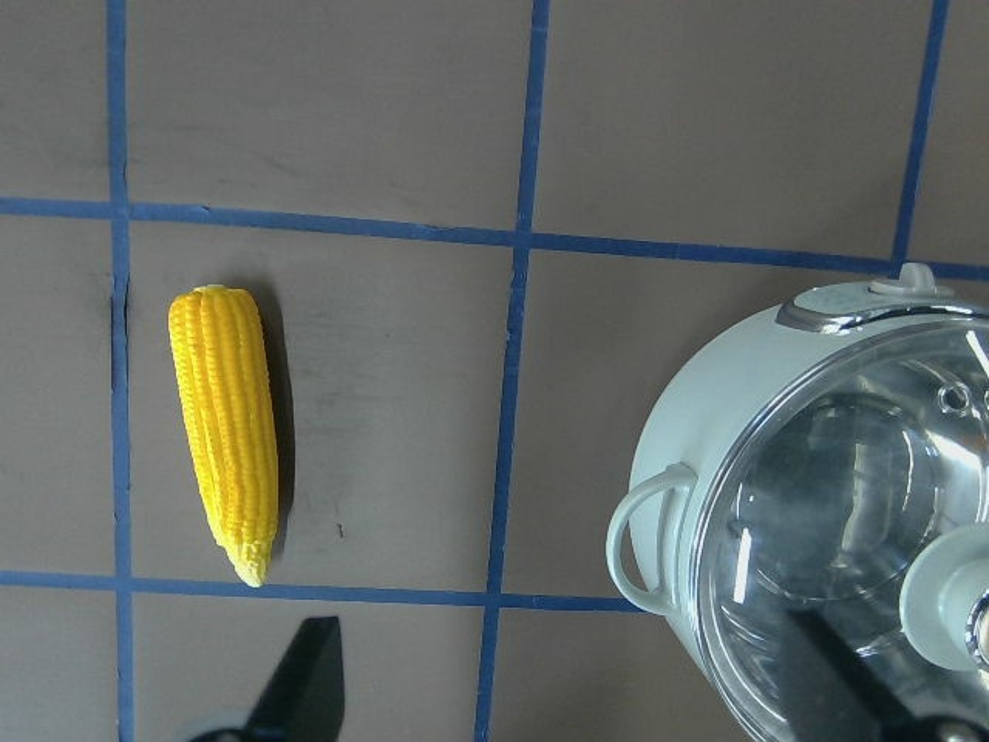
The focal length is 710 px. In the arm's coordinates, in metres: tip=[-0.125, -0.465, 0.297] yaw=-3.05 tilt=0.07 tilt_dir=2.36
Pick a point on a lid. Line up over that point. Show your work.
Lid: pixel (859, 470)
Where the gripper would land: (496, 388)
Error right in the image ~ 0.219 m
Error up in the image ~ -0.046 m
Image right, in the arm's axes = (cos(yaw), sin(yaw)) = (cos(-3.05), sin(-3.05)) = (-0.996, -0.091)
Image up, in the arm's axes = (-sin(yaw), cos(yaw)) = (0.091, -0.996)
Move = error right * image right + error up * image up = 0.219 * (-0.996, -0.091) + (-0.046) * (0.091, -0.996) = (-0.222, 0.026) m
Goal = tip + move = (-0.125, -0.465) + (-0.222, 0.026) = (-0.347, -0.439) m
Distance to move = sqrt((-0.222)**2 + 0.026**2) = 0.224 m
Lined up to begin with (within 0.02 m)? 0.224 >= 0.02, so no
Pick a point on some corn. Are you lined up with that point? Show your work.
Corn: pixel (214, 323)
Where the gripper would land: (496, 388)
Error right in the image ~ -0.158 m
Error up in the image ~ 0.048 m
Image right, in the arm's axes = (cos(yaw), sin(yaw)) = (cos(-3.05), sin(-3.05)) = (-0.996, -0.091)
Image up, in the arm's axes = (-sin(yaw), cos(yaw)) = (0.091, -0.996)
Move = error right * image right + error up * image up = -0.158 * (-0.996, -0.091) + 0.048 * (0.091, -0.996) = (0.162, -0.033) m
Goal = tip + move = (-0.125, -0.465) + (0.162, -0.033) = (0.037, -0.498) m
Distance to move = sqrt(0.162**2 + (-0.033)**2) = 0.165 m
Lined up (within 0.02 m)? 0.165 >= 0.02, so no
